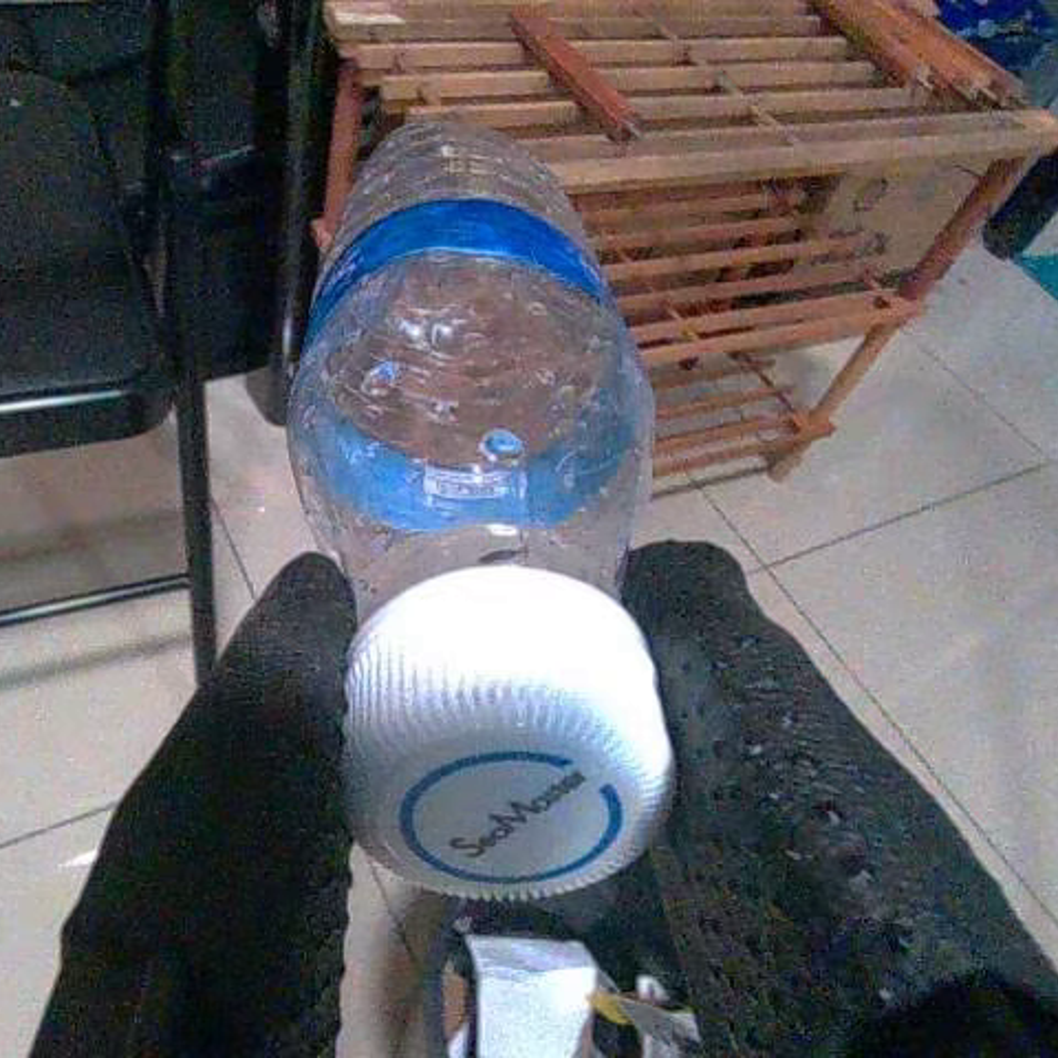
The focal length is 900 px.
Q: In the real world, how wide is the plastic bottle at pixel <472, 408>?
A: 0.039 m
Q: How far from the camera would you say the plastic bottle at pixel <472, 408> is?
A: 0.095 m
